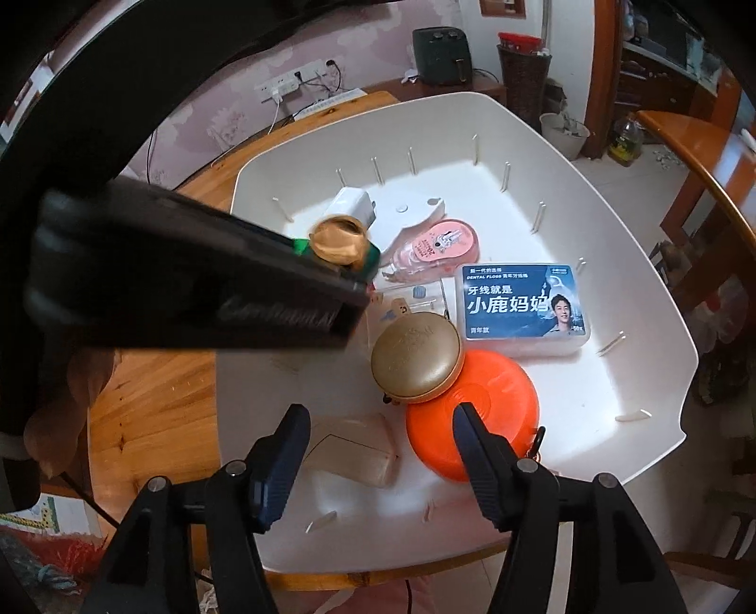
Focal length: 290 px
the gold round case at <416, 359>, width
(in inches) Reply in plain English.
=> Width-wise, the gold round case at <416, 359> comes in at 2 inches.
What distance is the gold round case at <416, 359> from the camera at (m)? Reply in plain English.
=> The gold round case at <416, 359> is at a depth of 0.15 metres.
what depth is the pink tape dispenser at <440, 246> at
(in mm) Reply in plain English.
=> The depth of the pink tape dispenser at <440, 246> is 213 millimetres.
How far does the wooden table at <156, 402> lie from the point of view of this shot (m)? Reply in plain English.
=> The wooden table at <156, 402> appears at a camera distance of 0.25 metres.
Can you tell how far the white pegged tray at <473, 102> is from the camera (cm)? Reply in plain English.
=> The distance from the camera to the white pegged tray at <473, 102> is 20 centimetres.
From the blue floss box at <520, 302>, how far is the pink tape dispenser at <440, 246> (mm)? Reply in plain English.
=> The 3D distance between the blue floss box at <520, 302> and the pink tape dispenser at <440, 246> comes to 79 millimetres.
